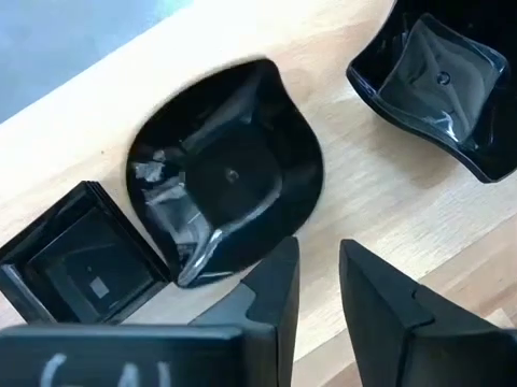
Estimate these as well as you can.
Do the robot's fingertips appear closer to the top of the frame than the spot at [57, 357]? yes
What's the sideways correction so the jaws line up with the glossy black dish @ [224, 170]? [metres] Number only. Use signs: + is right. -0.043
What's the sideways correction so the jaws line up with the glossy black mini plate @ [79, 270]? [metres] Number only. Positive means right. -0.113
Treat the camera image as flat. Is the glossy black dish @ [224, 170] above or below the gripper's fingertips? above
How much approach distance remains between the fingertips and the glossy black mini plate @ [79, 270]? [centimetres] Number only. 4.7
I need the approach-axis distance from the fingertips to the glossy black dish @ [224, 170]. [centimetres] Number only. 6.6
